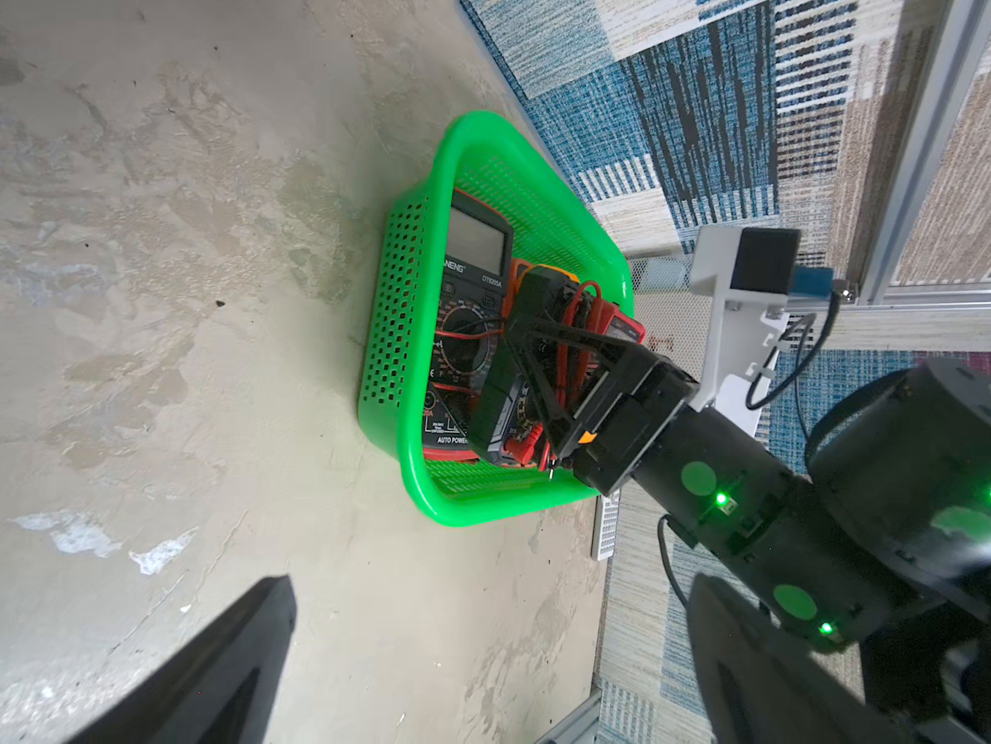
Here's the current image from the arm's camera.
Operator: Is the perforated green plastic basket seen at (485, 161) less than 200 millimeters from where the fingers end? Yes or no?
Robot: No.
